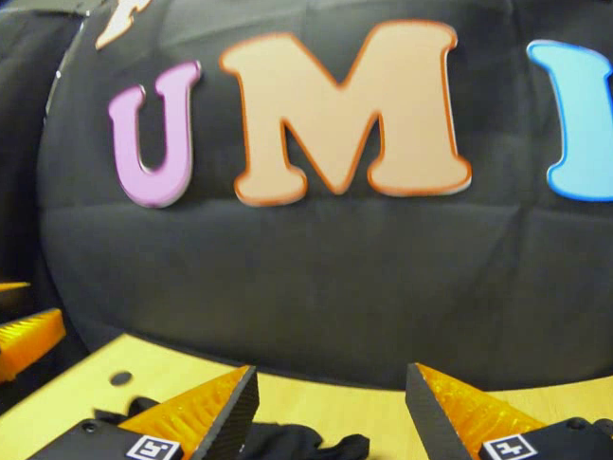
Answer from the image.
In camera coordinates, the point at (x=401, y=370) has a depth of 0.46m.
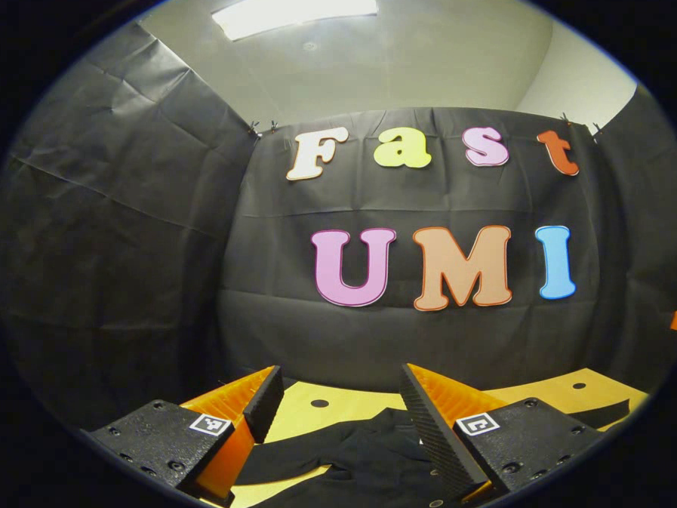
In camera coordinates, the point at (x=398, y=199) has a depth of 0.82m.
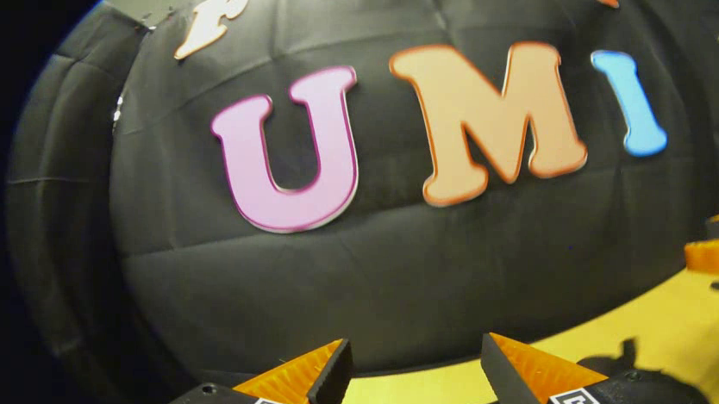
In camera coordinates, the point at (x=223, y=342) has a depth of 0.46m.
